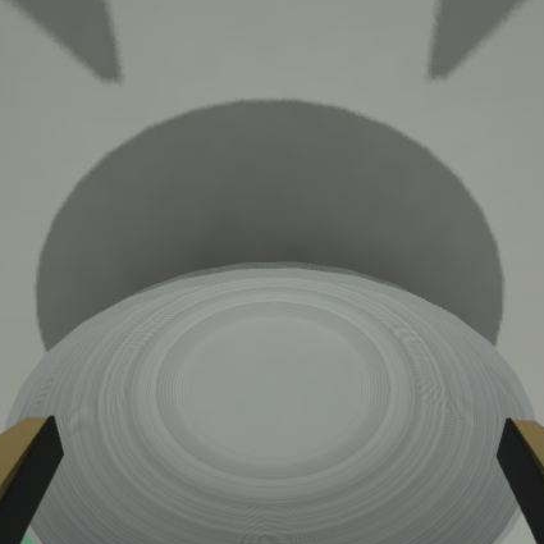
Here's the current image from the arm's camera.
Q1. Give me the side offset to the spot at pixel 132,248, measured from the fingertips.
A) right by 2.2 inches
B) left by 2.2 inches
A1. B

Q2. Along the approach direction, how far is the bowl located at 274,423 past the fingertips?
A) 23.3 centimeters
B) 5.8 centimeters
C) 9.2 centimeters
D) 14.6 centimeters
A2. C

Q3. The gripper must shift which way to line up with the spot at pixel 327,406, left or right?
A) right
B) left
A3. A

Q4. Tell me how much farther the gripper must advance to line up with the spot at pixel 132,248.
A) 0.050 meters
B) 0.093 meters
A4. B

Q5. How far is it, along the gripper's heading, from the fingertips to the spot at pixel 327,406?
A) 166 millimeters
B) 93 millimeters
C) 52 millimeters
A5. B

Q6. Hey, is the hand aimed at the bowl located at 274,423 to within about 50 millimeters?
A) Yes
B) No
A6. B

